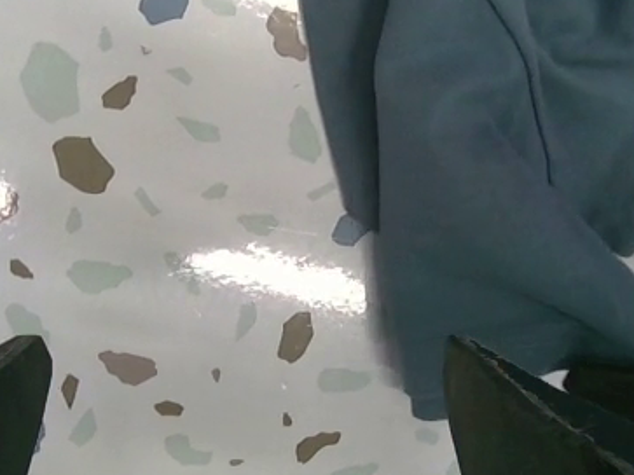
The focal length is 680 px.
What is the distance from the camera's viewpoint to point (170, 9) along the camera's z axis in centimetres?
21.4

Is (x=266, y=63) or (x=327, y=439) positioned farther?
(x=327, y=439)

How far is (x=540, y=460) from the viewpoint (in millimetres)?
97

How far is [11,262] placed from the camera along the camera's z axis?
0.219m

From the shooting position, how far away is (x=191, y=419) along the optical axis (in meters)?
0.250

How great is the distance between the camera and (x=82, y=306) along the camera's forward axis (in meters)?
0.229

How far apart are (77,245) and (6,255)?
0.023 m

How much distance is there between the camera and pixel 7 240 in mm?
217

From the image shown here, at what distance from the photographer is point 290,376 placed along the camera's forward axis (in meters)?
0.257

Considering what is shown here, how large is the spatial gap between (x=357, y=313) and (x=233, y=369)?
0.166ft

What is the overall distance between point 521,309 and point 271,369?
0.301 ft

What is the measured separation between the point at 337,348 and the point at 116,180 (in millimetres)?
103

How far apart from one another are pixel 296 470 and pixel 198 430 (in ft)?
0.144

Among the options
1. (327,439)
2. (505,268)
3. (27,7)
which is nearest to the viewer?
(27,7)

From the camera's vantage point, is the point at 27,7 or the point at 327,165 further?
the point at 327,165

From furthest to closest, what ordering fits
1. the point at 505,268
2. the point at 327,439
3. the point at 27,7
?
the point at 327,439, the point at 505,268, the point at 27,7

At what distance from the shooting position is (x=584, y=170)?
26.9 cm

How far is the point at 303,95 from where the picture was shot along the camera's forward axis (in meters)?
0.233

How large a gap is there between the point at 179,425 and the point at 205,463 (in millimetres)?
20

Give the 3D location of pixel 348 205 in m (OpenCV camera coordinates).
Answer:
(0.011, -0.012, 0.246)

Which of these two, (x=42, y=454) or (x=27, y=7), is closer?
(x=27, y=7)

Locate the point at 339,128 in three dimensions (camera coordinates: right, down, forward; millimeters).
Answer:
(8, -38, 238)

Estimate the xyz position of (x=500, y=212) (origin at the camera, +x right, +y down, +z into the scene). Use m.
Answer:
(0.059, -0.008, 0.224)
